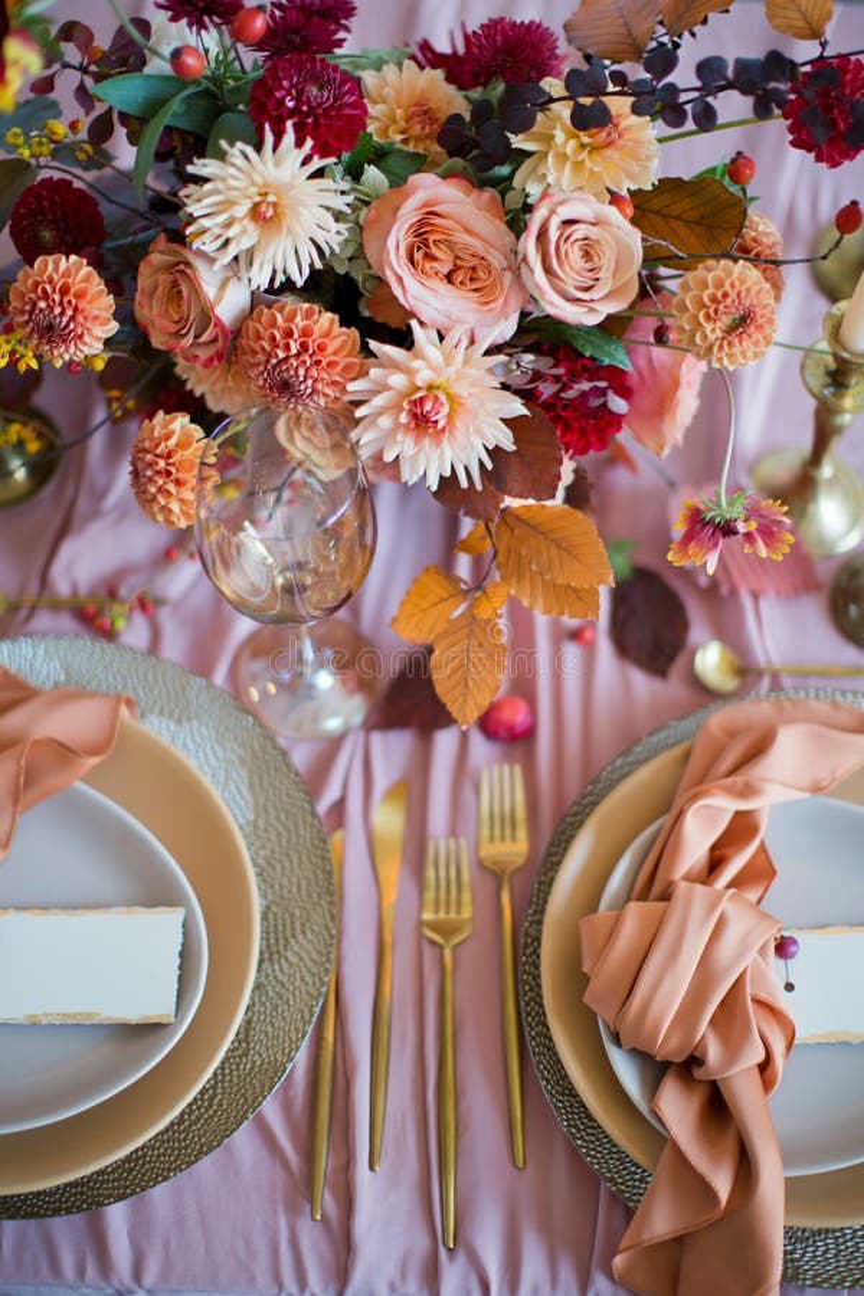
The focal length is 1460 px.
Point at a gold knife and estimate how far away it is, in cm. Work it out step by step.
Location: (383, 978)
Edges: (375, 1168), (401, 779)
Size in the image = sqrt((401 - 375)^2 + (1168 - 779)^2) = 390 px
Actual size: about 21.6 cm
Depth = focal length * actual size / size in the image = 1460 * 21.6 / 390 = 80.9 cm
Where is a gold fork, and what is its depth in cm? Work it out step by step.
Location: (447, 935)
Edges: (447, 840), (447, 1246)
Size in the image = 1246 - 840 = 406 px
Actual size: about 22.2 cm
Depth = focal length * actual size / size in the image = 1460 * 22.2 / 406 = 79.8 cm
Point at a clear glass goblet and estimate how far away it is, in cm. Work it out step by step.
Location: (291, 562)
Edges: (268, 409), (314, 735)
Size in the image = sqrt((314 - 268)^2 + (735 - 409)^2) = 329 px
Actual size: about 16.8 cm
Depth = focal length * actual size / size in the image = 1460 * 16.8 / 329 = 74.6 cm
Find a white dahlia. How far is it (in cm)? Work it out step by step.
Location: (434, 408)
Edges: (349, 388), (524, 414)
Size in the image = sqrt((524 - 349)^2 + (414 - 388)^2) = 177 px
Actual size: about 8.3 cm
Depth = focal length * actual size / size in the image = 1460 * 8.3 / 177 = 68.5 cm
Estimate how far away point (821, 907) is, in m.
0.757
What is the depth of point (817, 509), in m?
0.912
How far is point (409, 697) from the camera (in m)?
0.873
